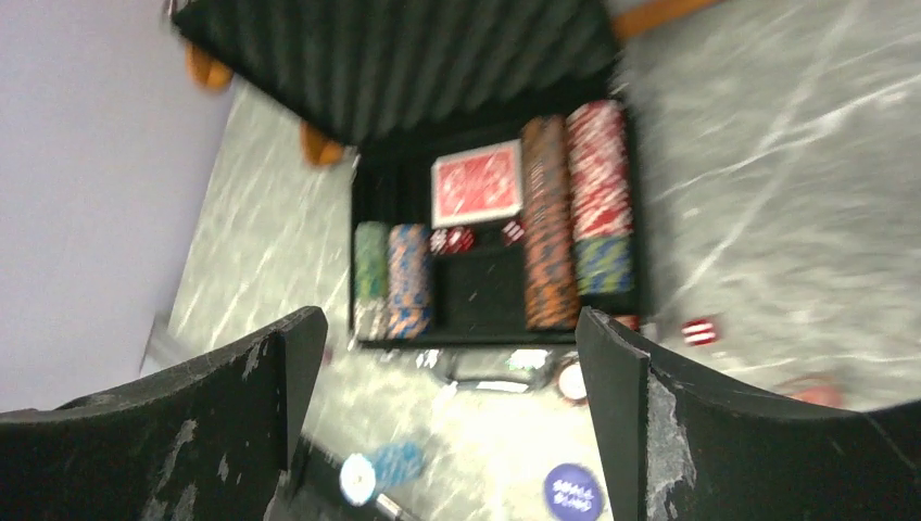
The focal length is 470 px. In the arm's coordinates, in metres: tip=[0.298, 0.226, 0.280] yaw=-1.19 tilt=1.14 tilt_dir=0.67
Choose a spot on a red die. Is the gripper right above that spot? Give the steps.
Red die: pixel (513, 230)
Spot straight below the gripper: (642, 334)
Offset right in the image ≈ -0.098 m
Offset up in the image ≈ 0.091 m
Image right, in the arm's axes = (cos(yaw), sin(yaw)) = (cos(-1.19), sin(-1.19)) = (0.372, -0.928)
Image up, in the arm's axes = (-sin(yaw), cos(yaw)) = (0.928, 0.372)
Move = offset right · image right + offset up · image up = -0.098 · (0.372, -0.928) + 0.091 · (0.928, 0.372) = (0.048, 0.125) m
New position = tip + move = (0.298, 0.226) + (0.048, 0.125) = (0.346, 0.351) m
Distance to move = √(0.048² + 0.125²) = 0.134 m
Lined up (within 0.02 m)? 0.134 ≥ 0.02, so no
